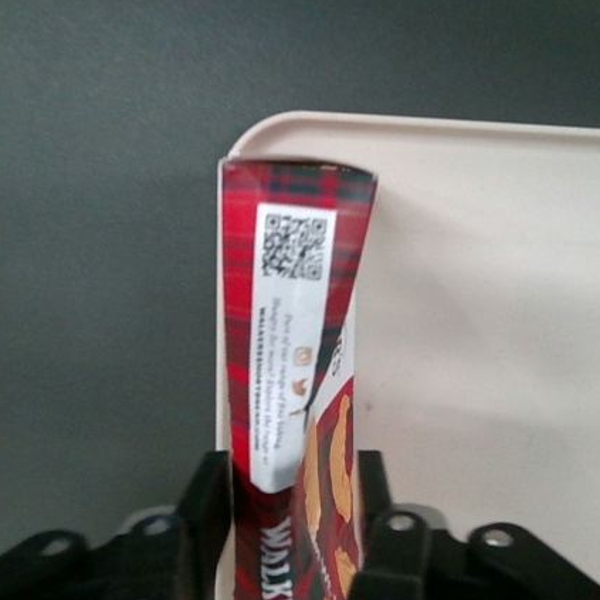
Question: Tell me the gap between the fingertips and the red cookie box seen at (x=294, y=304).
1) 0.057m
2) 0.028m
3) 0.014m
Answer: 1

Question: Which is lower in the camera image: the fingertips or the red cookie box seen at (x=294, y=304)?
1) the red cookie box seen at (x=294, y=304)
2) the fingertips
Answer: 2

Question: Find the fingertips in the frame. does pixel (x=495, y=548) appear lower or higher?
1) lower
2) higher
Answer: 1

